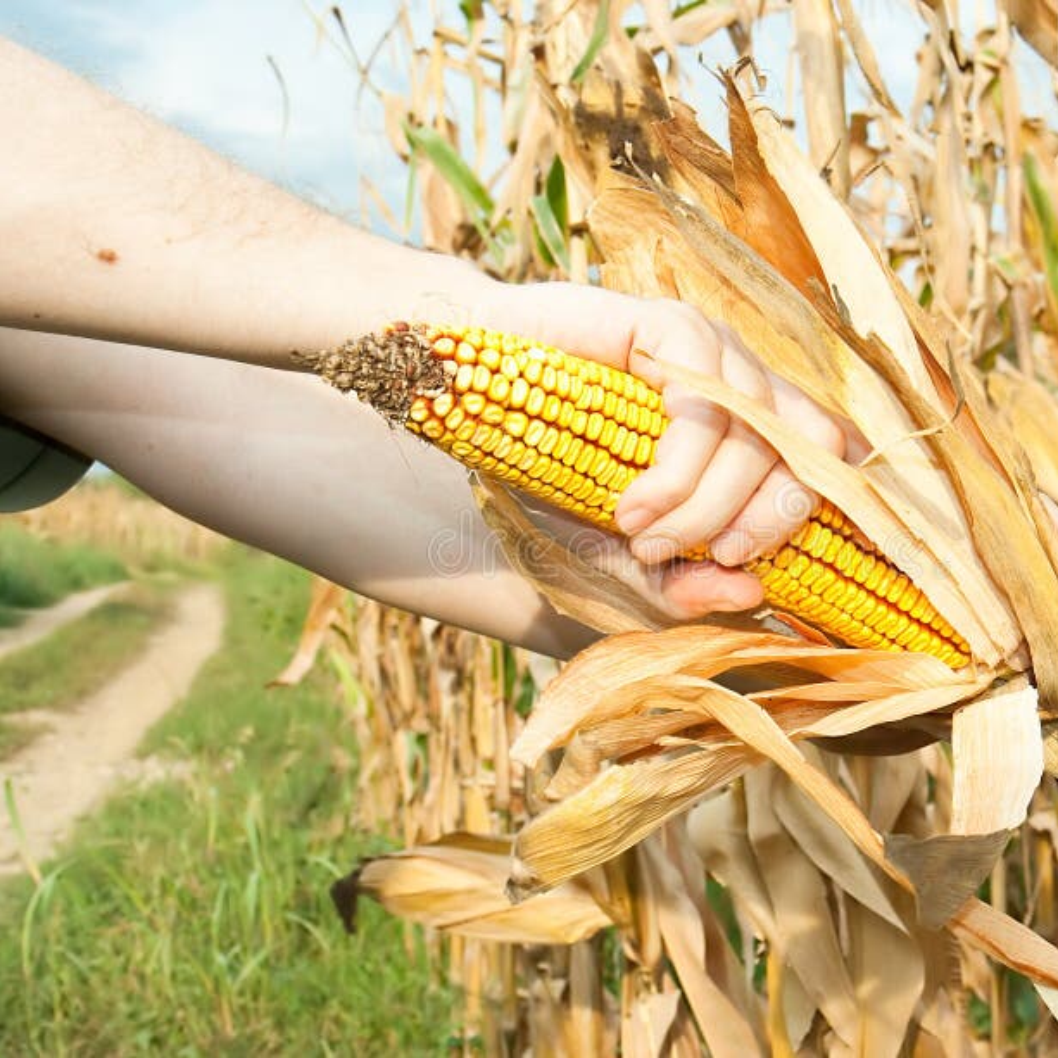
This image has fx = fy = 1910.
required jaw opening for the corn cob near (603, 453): 4.3 cm
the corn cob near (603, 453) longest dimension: 20.0 cm
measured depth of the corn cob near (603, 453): 57.8 cm
